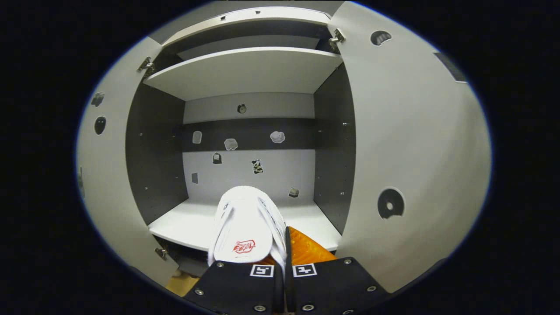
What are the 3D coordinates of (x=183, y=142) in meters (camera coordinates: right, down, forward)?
(-0.372, -0.078, 0.439)

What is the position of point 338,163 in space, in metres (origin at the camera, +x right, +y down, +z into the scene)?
(0.134, 0.008, 0.303)

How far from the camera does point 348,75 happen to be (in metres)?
0.181

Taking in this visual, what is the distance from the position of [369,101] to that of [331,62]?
17.2 cm

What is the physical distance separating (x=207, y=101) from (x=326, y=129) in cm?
43.6

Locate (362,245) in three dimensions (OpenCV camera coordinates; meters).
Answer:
(0.125, 0.147, 0.148)

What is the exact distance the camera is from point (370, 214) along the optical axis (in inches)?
5.89

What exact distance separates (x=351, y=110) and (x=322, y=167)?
0.232 meters

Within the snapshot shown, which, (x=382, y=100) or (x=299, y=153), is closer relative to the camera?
(x=382, y=100)

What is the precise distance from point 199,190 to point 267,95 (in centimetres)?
48.2

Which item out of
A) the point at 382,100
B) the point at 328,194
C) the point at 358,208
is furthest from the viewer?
the point at 328,194

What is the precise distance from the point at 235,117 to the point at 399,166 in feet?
1.569

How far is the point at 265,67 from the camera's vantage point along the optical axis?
0.259 m

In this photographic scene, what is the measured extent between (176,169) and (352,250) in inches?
22.43

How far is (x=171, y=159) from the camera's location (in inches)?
14.44

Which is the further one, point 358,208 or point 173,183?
point 173,183

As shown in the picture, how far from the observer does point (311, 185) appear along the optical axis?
0.502 metres

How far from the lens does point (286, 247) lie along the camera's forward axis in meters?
0.094

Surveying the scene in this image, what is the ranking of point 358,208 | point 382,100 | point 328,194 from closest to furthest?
point 382,100 → point 358,208 → point 328,194

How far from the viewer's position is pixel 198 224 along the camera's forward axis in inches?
11.82

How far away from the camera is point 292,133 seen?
472 mm

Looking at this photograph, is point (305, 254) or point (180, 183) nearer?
point (305, 254)

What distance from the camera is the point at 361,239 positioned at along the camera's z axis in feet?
0.512
